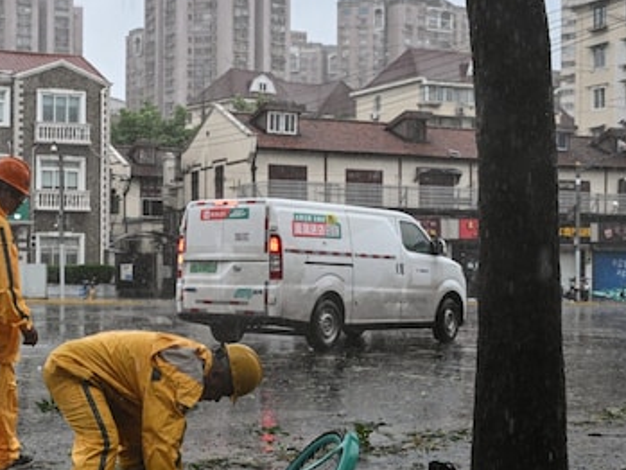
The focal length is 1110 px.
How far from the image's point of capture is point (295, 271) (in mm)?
15291

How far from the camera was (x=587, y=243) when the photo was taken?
55245 mm

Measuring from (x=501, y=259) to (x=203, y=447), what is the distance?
3.05 m

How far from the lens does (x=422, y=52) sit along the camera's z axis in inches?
2960

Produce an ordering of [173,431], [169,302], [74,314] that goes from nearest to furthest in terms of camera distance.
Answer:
[173,431], [74,314], [169,302]

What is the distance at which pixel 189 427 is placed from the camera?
8.39 meters

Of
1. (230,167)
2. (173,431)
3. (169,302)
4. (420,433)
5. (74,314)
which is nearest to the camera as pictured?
(173,431)

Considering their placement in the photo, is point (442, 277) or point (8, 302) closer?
point (8, 302)

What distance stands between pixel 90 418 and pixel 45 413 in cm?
435

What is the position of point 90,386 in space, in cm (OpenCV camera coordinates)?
(-97, 66, 479)

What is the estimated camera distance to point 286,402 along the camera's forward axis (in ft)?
33.1

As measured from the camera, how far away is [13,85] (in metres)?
48.3

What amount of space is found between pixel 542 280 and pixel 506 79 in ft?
3.12

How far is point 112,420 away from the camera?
476 cm

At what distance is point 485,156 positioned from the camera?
213 inches

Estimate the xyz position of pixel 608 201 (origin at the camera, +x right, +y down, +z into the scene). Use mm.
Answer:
(14510, -1675, 57271)

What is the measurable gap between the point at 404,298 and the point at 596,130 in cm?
5108

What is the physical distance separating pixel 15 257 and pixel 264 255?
360 inches

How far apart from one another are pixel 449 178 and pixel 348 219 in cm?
3870

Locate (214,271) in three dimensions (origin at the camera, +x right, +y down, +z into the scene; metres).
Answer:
(-1.39, 0.52, 15.58)

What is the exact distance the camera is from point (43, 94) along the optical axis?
161ft

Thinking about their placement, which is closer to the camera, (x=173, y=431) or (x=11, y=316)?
(x=173, y=431)

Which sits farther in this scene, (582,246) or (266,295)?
(582,246)
